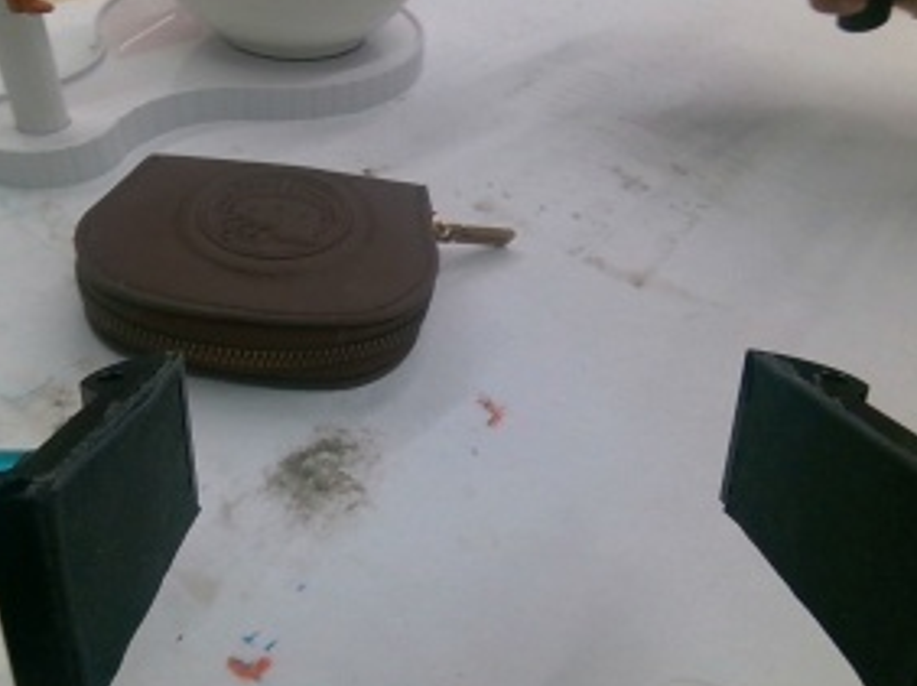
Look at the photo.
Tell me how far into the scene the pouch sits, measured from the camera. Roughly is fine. 20 cm or so.
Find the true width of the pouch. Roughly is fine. Roughly 10 cm.
